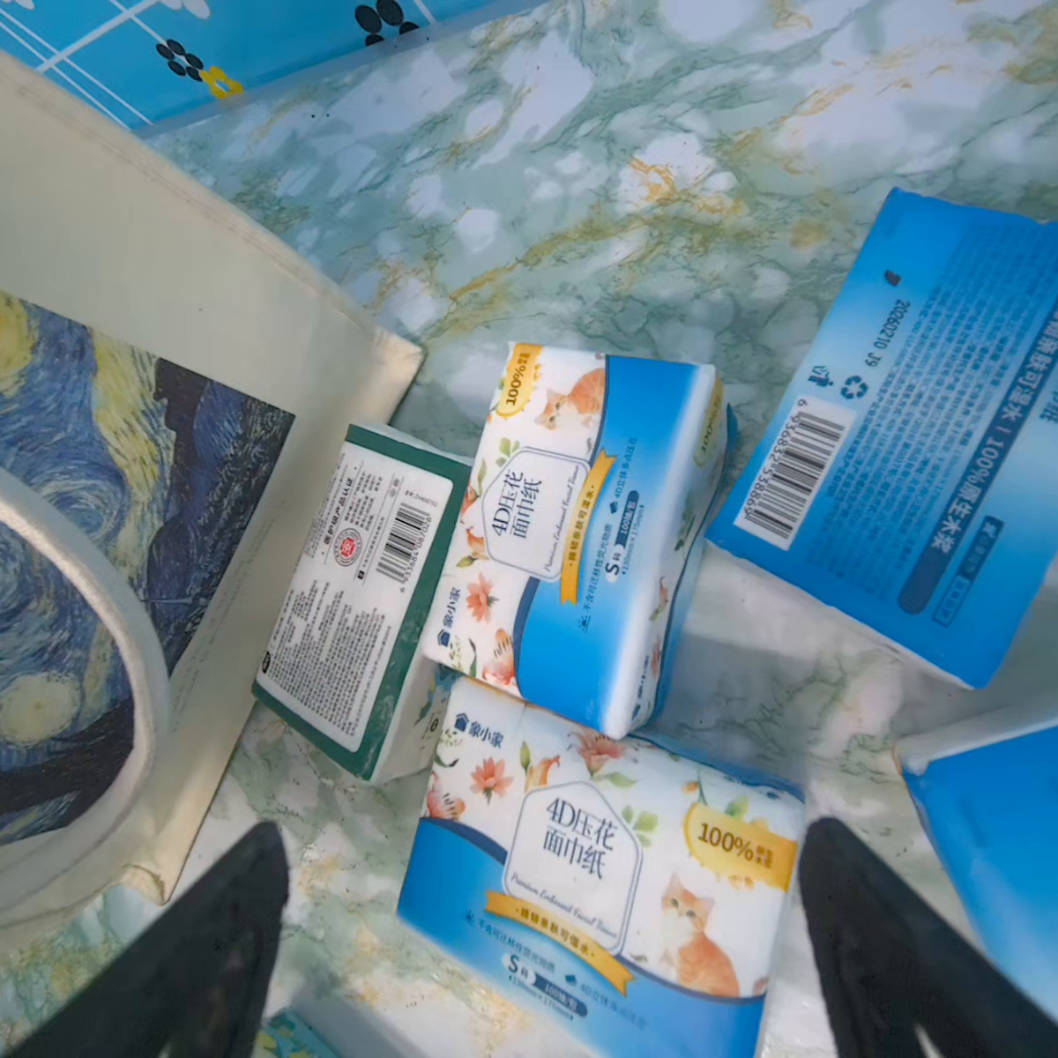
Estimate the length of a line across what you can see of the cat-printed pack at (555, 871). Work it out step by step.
Physical size ≈ 12.6 cm
Edges: (419, 827), (775, 944)
Size in pixels = sqrt((775 - 419)^2 + (944 - 827)^2) = 375 px
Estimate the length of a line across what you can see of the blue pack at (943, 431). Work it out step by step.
Physical size ≈ 12.9 cm
Edges: (844, 614), (1057, 224)
Size in pixels = sqrt((1057 - 844)^2 + (614 - 224)^2) = 444 px
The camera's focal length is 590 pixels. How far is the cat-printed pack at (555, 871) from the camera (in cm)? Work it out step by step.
Distance = focal length * physical size / size in pixels = 590 * 12.6 / 375 = 19.8 cm
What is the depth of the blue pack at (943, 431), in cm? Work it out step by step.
Distance = focal length * physical size / size in pixels = 590 * 12.9 / 444 = 17.1 cm
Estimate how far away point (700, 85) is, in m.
0.321
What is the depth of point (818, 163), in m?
0.286
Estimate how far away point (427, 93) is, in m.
0.409
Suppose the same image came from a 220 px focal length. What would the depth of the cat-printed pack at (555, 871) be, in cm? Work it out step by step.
Distance = focal length * physical size / size in pixels = 220 * 12.6 / 375 = 7.4 cm
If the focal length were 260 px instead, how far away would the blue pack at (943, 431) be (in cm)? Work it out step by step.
Distance = focal length * physical size / size in pixels = 260 * 12.9 / 444 = 7.6 cm
